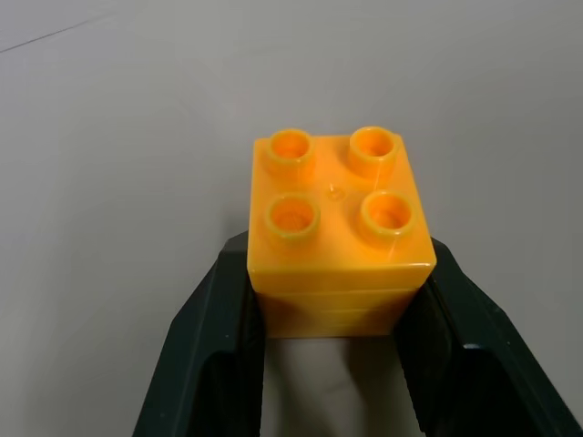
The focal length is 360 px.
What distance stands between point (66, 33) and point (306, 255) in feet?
0.563

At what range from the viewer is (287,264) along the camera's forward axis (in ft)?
0.204

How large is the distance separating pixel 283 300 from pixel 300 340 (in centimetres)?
1.8

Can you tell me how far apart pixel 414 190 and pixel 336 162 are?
0.017 metres

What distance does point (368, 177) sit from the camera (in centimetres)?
7.3

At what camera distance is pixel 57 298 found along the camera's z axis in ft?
0.310

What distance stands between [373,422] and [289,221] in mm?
48

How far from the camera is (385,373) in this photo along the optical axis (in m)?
0.081

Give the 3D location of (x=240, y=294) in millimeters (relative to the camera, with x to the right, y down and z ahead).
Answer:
(-9, 13, 63)

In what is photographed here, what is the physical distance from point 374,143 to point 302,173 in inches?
0.70

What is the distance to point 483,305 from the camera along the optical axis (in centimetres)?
6.3

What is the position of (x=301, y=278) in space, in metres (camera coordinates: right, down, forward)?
(0.002, 0.010, 0.063)

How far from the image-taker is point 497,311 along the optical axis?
6.3cm

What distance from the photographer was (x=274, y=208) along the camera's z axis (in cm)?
6.5

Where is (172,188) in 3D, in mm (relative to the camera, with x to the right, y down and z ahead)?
(-37, -9, 111)

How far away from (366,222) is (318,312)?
0.90 inches

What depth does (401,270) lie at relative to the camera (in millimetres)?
63

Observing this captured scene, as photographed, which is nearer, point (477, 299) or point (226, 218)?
point (477, 299)

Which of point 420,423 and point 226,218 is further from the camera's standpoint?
point 226,218

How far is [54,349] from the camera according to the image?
0.287 ft
